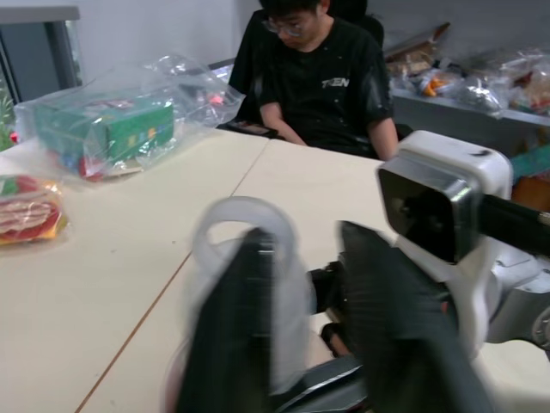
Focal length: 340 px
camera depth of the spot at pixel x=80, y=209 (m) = 0.43
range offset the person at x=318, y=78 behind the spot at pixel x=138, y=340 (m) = 0.76
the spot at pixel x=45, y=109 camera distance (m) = 0.48
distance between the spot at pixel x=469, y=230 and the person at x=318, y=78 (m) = 1.01
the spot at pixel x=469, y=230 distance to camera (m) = 0.13
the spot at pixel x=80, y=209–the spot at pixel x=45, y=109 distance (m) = 0.17
